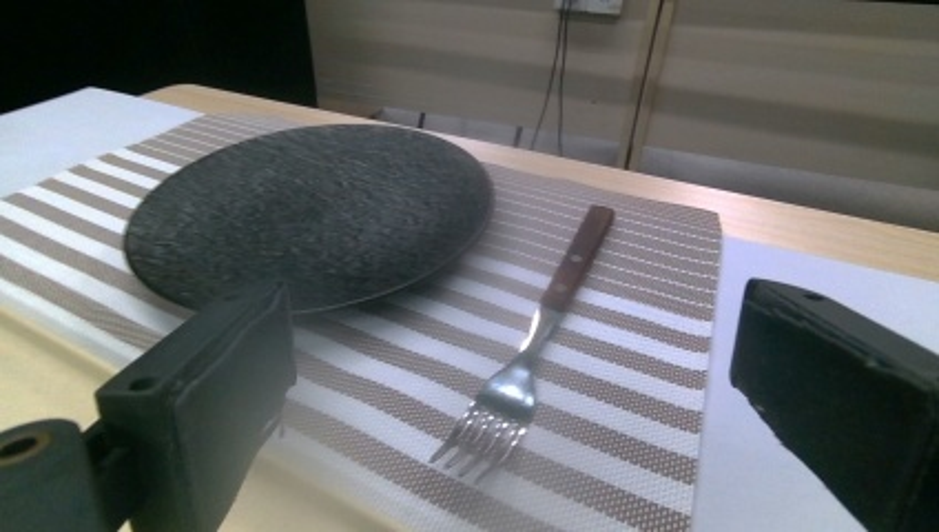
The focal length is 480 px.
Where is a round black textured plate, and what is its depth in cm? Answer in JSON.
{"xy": [337, 209], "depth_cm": 30.4}
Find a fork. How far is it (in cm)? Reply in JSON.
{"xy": [488, 433], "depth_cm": 18.6}
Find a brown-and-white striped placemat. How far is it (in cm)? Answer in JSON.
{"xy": [399, 355], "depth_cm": 21.7}
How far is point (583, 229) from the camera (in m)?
0.28
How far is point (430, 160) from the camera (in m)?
0.33
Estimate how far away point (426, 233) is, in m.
0.27
